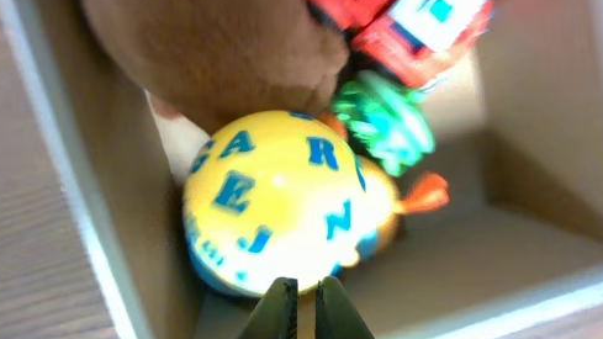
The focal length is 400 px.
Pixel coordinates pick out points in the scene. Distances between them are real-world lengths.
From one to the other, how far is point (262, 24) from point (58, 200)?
0.161 m

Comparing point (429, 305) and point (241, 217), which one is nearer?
point (241, 217)

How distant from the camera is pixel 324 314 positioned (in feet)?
0.247

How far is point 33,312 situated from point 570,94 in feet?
0.973

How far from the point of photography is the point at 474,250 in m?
0.197

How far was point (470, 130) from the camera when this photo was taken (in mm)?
236

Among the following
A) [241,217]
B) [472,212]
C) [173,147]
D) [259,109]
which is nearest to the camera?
[241,217]

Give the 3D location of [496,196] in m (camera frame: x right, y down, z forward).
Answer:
(0.118, 0.016, 0.242)

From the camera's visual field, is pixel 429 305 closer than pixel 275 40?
No

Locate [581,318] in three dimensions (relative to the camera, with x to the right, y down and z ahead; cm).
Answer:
(18.5, 9.9, 26.6)

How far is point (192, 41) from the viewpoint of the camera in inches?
5.35

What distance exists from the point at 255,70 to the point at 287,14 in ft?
0.075

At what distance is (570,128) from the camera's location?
0.584ft

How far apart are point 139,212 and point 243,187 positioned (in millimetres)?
49

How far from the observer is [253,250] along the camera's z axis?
129mm

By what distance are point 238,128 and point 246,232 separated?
0.035 meters

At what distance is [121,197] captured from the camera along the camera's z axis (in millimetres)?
138

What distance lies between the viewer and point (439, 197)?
189 mm

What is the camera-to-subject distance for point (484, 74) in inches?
8.92

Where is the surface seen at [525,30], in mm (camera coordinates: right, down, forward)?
(103, -64, 182)

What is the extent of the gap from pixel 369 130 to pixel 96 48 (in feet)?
0.382

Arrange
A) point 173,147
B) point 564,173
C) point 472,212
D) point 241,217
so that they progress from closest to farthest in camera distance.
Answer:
point 241,217, point 564,173, point 173,147, point 472,212

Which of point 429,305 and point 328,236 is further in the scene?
point 429,305
